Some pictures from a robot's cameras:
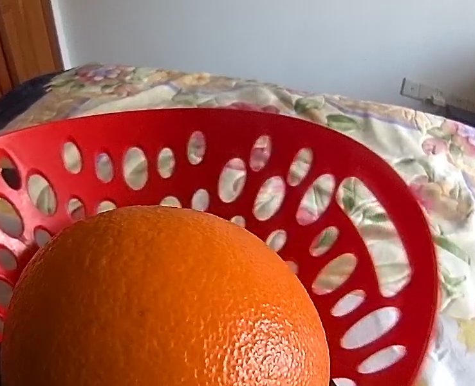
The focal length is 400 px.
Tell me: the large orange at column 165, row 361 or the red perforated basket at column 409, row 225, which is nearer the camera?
the large orange

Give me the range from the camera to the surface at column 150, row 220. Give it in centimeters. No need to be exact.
8cm

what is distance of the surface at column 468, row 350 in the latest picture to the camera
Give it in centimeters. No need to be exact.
22cm

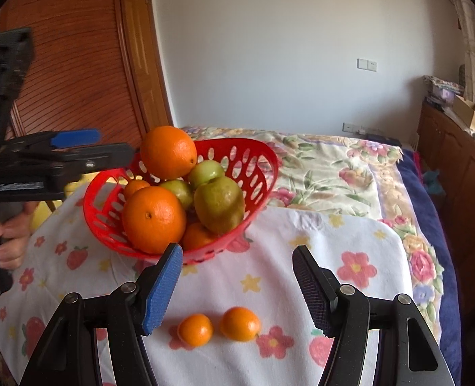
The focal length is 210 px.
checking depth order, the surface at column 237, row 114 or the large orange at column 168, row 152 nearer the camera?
the large orange at column 168, row 152

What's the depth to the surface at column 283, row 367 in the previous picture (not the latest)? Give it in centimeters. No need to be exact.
7cm

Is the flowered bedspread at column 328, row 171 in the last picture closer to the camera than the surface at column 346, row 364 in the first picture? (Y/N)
N

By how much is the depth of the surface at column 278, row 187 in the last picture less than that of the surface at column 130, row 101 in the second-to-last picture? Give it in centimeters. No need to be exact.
21cm

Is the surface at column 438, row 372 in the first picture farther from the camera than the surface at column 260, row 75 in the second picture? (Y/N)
N

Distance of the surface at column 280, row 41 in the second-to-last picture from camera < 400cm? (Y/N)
Y

